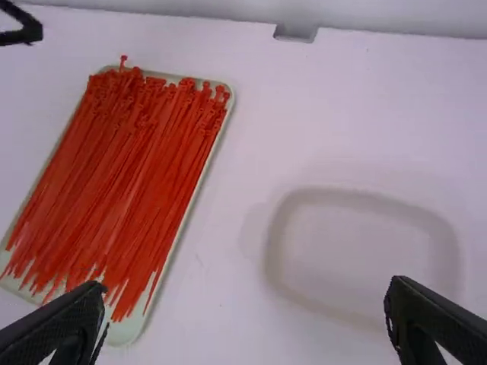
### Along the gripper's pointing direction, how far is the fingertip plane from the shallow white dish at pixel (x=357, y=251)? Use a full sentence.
In the pointing direction, the distance still to close between the jaws and the shallow white dish at pixel (x=357, y=251) is 19.4 cm.

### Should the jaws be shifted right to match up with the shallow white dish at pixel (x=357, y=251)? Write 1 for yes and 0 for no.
1

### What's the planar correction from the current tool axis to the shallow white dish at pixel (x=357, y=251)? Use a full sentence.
Aligning the claw with the shallow white dish at pixel (x=357, y=251) in the gripper frame takes 12.3 cm right and 13.5 cm down.

